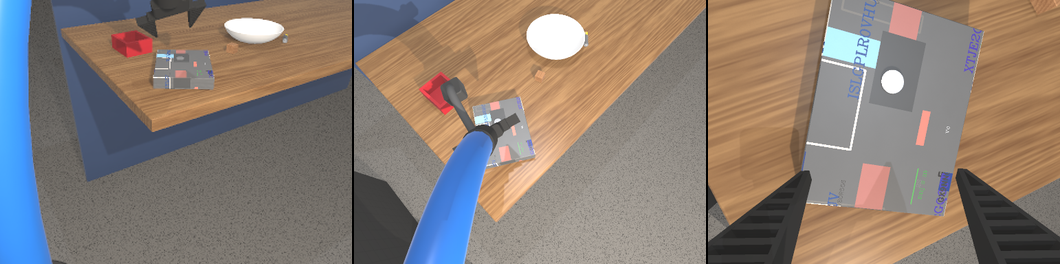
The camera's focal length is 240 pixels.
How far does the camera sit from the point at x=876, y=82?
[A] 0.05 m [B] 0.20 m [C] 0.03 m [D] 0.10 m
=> B
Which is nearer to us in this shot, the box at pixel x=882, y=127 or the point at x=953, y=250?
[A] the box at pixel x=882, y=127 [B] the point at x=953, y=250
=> A
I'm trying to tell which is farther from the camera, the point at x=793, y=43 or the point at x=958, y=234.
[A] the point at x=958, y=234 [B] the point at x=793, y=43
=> A
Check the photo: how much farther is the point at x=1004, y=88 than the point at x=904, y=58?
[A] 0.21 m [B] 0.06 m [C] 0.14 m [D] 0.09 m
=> B
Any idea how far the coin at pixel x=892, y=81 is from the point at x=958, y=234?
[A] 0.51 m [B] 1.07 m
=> B
